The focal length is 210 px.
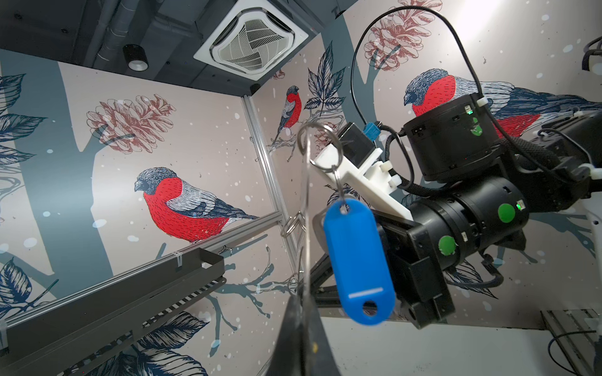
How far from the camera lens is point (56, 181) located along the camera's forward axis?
464mm

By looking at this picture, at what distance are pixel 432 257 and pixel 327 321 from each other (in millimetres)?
789

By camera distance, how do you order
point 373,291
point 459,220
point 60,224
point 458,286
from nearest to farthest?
point 373,291 < point 459,220 < point 60,224 < point 458,286

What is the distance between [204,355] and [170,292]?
29.8 cm

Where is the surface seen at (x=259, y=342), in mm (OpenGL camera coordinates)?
(-138, -512, -730)

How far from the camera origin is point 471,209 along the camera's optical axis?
17.6 cm

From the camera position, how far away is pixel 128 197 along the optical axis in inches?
21.90

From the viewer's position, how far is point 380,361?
561 millimetres

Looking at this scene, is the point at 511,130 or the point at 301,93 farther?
the point at 301,93

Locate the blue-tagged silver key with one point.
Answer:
(356, 260)

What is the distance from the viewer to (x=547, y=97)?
48.1 centimetres

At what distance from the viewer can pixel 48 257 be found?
42.7 centimetres

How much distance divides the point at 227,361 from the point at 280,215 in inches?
19.25

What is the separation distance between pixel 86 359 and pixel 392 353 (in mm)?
654

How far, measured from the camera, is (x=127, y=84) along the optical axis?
62.5cm

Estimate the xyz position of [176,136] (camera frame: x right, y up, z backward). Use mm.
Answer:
(-407, 145, -699)

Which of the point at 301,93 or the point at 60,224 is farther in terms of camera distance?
the point at 301,93

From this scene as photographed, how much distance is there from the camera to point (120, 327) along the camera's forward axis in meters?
0.358
